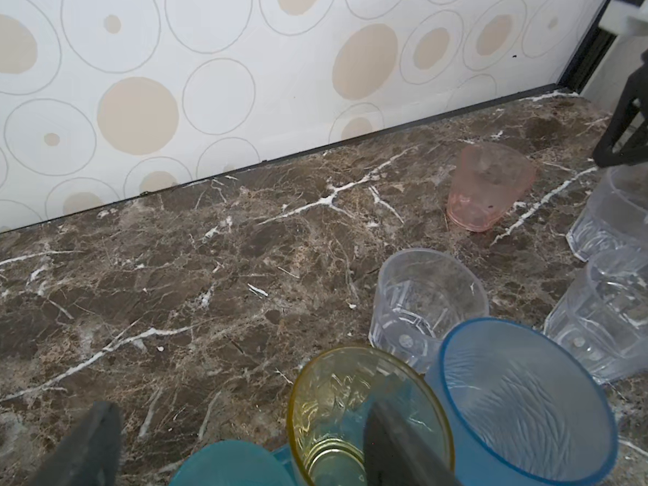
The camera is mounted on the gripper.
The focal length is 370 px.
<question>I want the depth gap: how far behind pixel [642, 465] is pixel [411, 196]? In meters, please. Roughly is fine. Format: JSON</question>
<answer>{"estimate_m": 0.16}</answer>
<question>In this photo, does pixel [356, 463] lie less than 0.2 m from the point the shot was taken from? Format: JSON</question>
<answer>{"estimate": false}</answer>
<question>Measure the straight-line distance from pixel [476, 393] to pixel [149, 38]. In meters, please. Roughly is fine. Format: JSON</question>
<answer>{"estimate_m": 0.45}</answer>
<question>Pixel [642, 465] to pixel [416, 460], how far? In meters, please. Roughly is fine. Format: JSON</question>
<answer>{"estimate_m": 0.39}</answer>
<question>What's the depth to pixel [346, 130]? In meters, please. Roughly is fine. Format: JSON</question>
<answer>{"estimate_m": 0.62}</answer>
